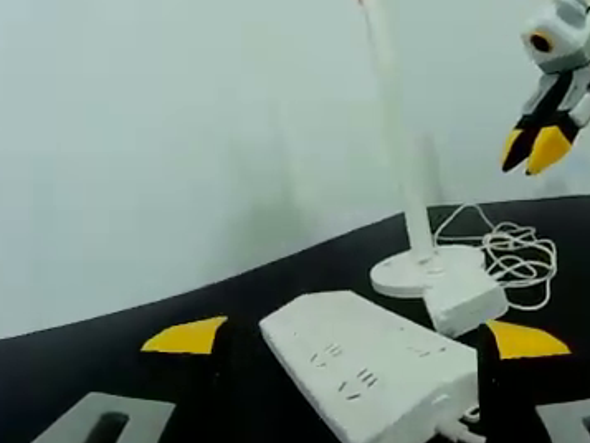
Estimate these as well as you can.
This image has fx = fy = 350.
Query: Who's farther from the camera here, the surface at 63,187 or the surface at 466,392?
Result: The surface at 63,187.
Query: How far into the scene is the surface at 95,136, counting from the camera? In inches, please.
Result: 19.2 in.
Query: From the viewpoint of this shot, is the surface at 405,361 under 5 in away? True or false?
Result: False.
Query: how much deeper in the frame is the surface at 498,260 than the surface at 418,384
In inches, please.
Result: 8.1 in.
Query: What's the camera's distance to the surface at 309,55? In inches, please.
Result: 28.0 in.
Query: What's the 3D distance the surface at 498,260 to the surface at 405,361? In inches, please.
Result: 9.9 in.
